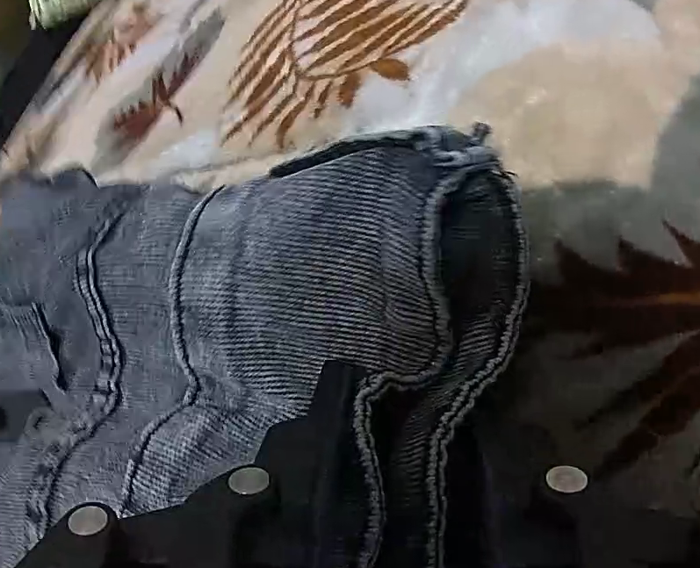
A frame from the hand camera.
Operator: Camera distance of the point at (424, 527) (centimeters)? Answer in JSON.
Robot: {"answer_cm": 9.0}
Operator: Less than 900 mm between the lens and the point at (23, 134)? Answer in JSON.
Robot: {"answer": true}
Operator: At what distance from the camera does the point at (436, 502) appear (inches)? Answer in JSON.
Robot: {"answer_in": 3.5}
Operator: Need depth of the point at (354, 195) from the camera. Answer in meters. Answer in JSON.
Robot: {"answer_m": 0.119}
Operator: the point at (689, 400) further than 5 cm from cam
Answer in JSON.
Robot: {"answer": true}
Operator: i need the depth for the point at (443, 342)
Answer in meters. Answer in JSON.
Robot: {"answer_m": 0.105}
